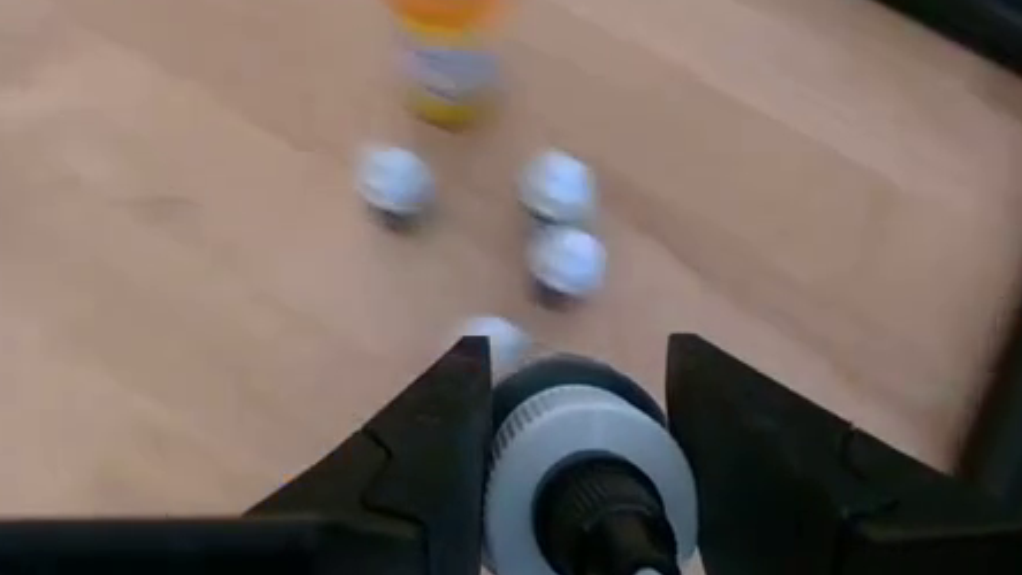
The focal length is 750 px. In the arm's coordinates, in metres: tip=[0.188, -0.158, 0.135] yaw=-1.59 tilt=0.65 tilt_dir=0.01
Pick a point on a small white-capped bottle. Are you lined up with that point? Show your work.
Small white-capped bottle: pixel (574, 477)
Spot straight below the gripper: (575, 365)
Error right in the picture ≈ -0.003 m
Error up in the picture ≈ -0.015 m
Picture right, in the arm's axes = (cos(yaw), sin(yaw)) = (cos(-1.59), sin(-1.59)) = (-0.019, -1.000)
Picture up, in the arm's axes = (-sin(yaw), cos(yaw)) = (1.000, -0.019)
Move = error right × picture right + error up × picture up = -0.003 × (-0.019, -1.000) + (-0.015) × (1.000, -0.019) = (-0.015, 0.003) m
Target = tip + move = (0.188, -0.158) + (-0.015, 0.003) = (0.173, -0.155) m
Length of the move = √((-0.015)² + 0.003²) = 0.015 m
Lined up (within 0.02 m)? 0.015 < 0.02, so yes
